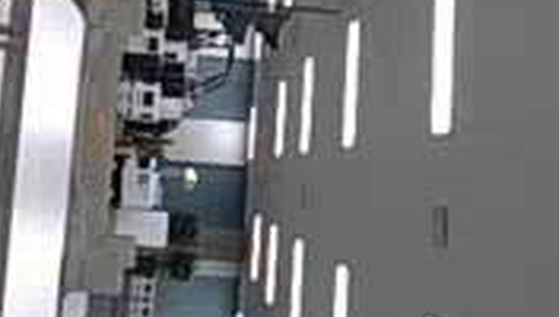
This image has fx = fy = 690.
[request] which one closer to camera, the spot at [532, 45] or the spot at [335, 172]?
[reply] The spot at [532, 45]
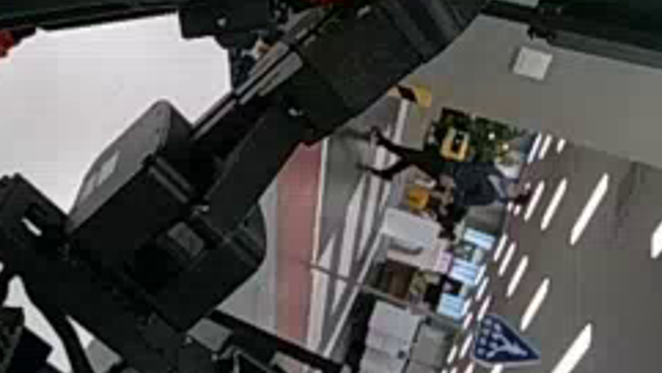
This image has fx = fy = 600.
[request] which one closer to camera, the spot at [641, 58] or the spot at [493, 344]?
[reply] The spot at [641, 58]
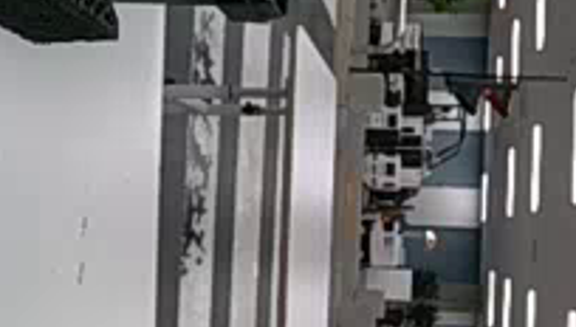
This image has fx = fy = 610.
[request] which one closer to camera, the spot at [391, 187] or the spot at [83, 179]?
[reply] The spot at [83, 179]
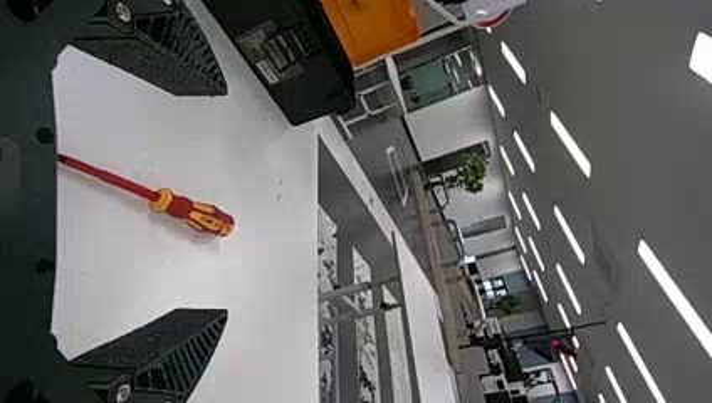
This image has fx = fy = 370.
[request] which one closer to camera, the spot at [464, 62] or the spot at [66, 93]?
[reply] The spot at [66, 93]
